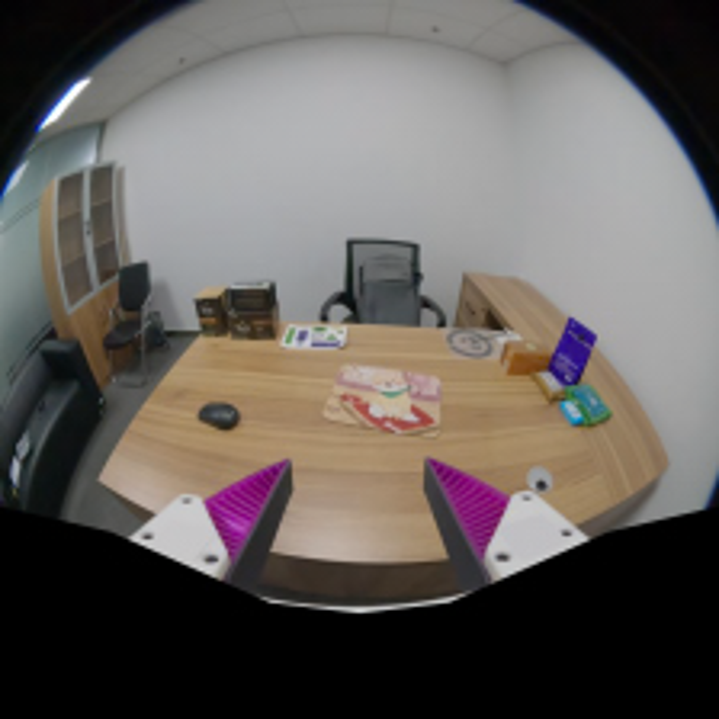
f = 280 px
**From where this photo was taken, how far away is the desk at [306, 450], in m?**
Looks like 0.522 metres.

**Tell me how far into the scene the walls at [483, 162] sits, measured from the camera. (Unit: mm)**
Looks like 1424 millimetres.

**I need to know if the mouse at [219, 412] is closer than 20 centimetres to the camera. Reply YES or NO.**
NO

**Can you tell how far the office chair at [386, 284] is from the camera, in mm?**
I'd estimate 1437 millimetres.

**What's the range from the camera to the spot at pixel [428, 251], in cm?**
183.3 centimetres or so.

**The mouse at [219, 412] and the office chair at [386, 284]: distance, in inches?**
It's about 43.9 inches.

